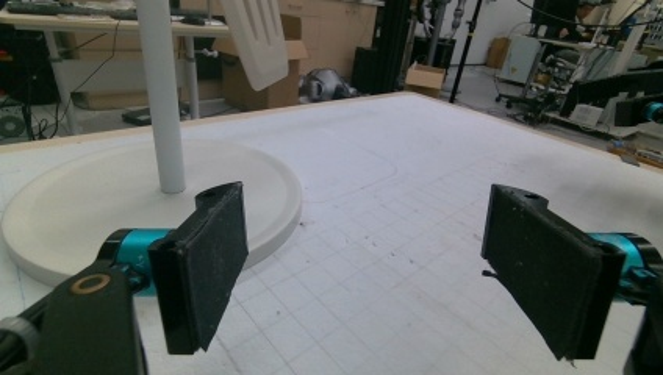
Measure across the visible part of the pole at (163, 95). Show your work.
True size ≈ 1.7 cm
Endpoints: (149, 97), (175, 94)
Size in the image = √((175 - 149)² + (97 - 94)²) = 26 px
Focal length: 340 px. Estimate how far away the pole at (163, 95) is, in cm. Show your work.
Depth = focal length · true size / size in the image = 340 · 1.7 / 26 = 22.2 cm
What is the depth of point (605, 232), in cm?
31.5
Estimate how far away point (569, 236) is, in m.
0.070
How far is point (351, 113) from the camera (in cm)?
55.4
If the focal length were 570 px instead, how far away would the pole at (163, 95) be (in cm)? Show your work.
Depth = focal length · true size / size in the image = 570 · 1.7 / 26 = 37.3 cm
